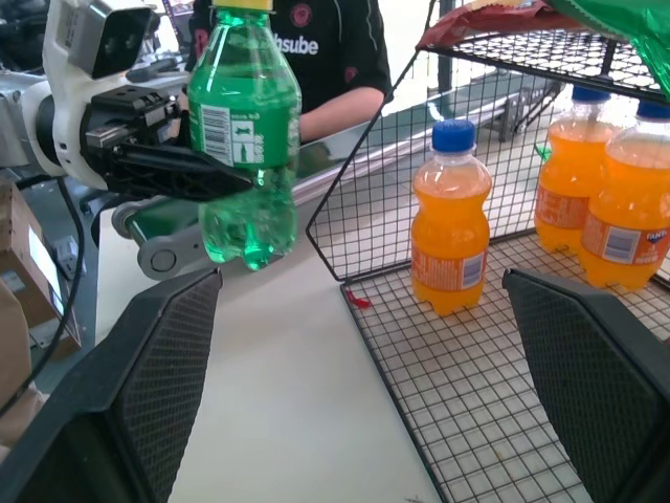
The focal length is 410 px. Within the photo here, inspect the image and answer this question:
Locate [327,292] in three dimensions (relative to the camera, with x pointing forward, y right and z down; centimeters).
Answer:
(39.9, 0.0, 4.2)

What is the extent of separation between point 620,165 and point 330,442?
0.289 metres

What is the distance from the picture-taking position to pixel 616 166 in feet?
0.995

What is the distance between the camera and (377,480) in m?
0.251

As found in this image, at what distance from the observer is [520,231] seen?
43.4 centimetres

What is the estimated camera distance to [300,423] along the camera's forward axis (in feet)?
0.947

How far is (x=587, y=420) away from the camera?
0.069 m

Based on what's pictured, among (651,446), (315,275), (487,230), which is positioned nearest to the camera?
(651,446)

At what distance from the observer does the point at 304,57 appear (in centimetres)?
86.4

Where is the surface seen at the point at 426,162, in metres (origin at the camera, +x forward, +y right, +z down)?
(0.310, 0.074, -0.064)

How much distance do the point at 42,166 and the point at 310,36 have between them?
706 millimetres

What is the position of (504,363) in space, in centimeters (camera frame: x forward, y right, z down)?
(30.8, 13.3, 8.6)

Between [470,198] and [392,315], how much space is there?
0.126 m

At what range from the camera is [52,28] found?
0.738ft

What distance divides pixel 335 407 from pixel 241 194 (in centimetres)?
16.4

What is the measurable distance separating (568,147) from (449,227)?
144 millimetres

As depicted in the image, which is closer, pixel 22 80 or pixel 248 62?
pixel 248 62

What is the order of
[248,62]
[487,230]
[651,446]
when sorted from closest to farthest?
[651,446]
[248,62]
[487,230]

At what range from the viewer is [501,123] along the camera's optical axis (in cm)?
61.6

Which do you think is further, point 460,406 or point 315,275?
point 315,275

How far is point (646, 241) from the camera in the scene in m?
0.313

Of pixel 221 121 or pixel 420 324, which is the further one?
pixel 420 324

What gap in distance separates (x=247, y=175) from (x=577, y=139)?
0.920 feet
